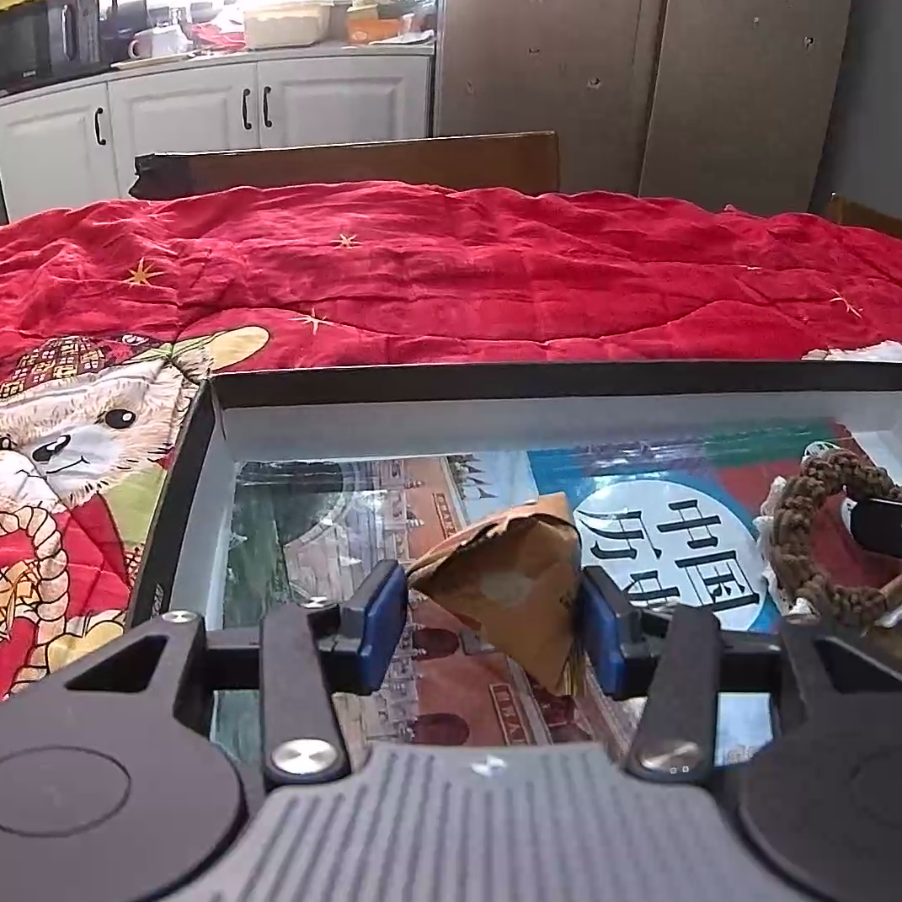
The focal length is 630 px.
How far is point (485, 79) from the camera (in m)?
1.139
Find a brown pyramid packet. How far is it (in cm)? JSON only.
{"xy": [505, 575], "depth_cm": 13.8}
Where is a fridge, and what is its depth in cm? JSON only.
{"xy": [664, 28], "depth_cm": 108.2}
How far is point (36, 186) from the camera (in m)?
1.430
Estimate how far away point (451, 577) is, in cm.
14.0
